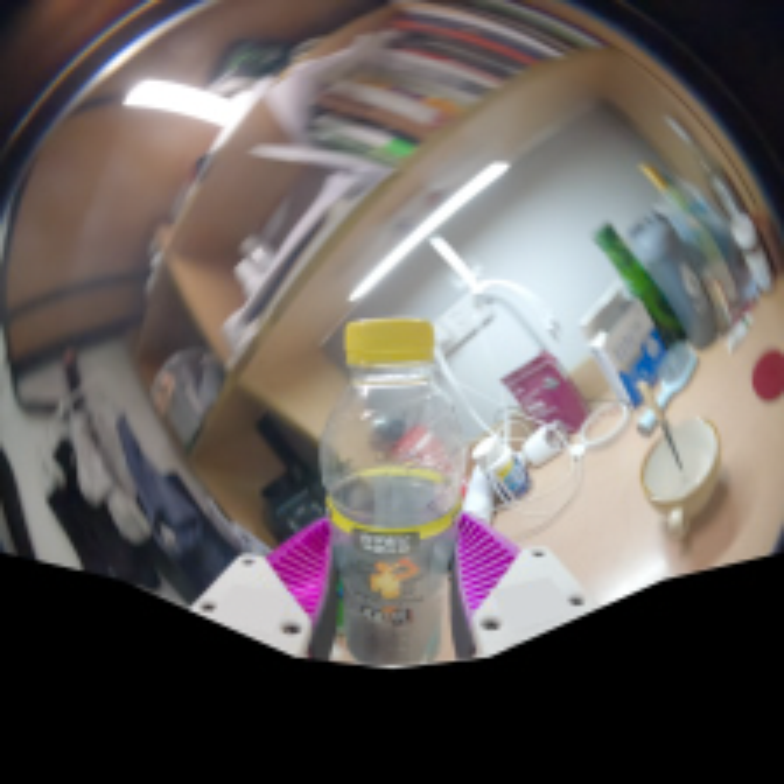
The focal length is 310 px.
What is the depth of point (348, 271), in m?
0.444
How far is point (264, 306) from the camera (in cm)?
33.5
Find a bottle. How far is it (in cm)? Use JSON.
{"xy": [393, 446], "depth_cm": 9.0}
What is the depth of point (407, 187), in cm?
32.9
